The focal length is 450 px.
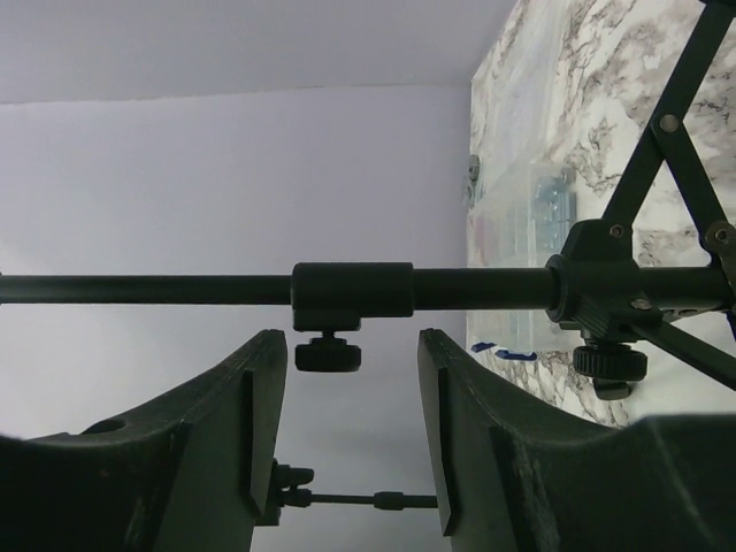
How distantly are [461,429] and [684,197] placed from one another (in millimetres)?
118

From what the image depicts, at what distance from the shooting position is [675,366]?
0.197 m

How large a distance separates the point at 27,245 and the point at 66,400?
298mm

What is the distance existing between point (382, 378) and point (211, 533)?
2.485 feet

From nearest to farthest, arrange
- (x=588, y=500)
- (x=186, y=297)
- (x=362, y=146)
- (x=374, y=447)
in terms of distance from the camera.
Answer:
(x=588, y=500) < (x=186, y=297) < (x=362, y=146) < (x=374, y=447)

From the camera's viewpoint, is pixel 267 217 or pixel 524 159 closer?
pixel 524 159

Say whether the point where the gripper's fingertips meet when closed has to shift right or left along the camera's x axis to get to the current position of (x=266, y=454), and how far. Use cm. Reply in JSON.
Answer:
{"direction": "left", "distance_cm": 2.1}

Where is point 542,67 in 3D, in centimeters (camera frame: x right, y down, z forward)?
(14.2, -17.5, 37.1)

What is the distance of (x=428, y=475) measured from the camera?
841 mm

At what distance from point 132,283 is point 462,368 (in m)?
0.118

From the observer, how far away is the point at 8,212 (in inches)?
32.17

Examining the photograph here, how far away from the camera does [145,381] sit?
2.711ft

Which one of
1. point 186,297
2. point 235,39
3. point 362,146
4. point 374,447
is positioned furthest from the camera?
point 374,447

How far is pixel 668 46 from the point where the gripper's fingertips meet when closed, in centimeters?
19.5

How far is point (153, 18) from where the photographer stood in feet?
1.631

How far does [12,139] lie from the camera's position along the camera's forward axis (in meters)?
0.798

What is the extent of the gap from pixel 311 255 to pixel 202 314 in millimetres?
223

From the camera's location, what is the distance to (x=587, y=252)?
146 millimetres

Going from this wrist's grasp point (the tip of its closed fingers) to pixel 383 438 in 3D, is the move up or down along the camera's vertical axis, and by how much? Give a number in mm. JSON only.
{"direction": "down", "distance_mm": 277}

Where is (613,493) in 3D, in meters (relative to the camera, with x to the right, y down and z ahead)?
(0.021, 0.019, 0.040)

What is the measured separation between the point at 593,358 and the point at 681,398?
0.280ft

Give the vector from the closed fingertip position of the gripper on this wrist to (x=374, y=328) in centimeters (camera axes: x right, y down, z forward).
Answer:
(1.2, 6.9, 65.9)

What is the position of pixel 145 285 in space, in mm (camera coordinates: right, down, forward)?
(-78, 3, 154)

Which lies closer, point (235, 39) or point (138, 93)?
point (235, 39)

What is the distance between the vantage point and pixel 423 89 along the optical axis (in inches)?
29.51

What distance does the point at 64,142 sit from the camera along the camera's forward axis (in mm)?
793

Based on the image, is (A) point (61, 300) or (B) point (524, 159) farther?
(B) point (524, 159)
